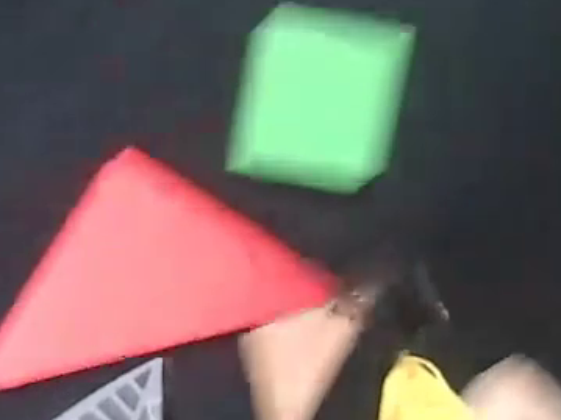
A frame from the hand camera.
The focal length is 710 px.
To pick up the green square, how wide is it across? Answer in m.
0.041 m
